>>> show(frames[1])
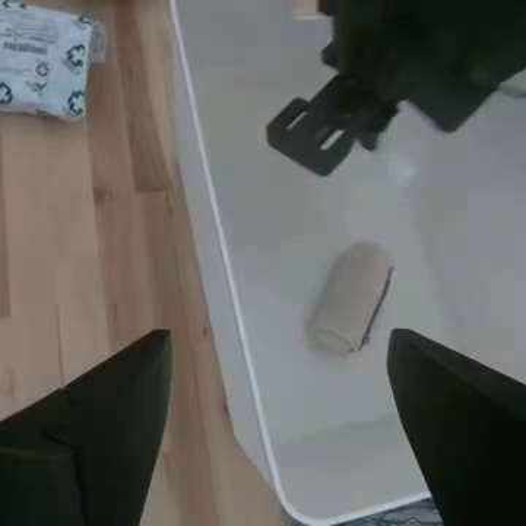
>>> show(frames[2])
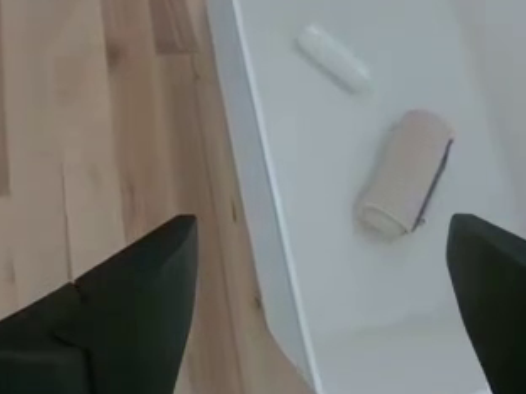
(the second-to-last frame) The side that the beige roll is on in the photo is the right.
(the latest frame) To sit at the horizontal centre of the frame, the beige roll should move left.
